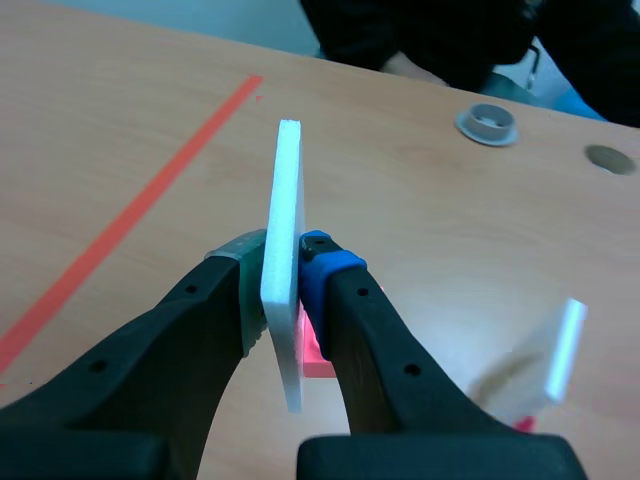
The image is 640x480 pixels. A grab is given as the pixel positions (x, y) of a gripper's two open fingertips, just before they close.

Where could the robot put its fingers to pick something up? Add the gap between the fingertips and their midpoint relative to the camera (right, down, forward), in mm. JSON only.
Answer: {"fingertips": [[453, 114], [519, 137]], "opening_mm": 89, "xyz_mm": [209, -147, 510]}

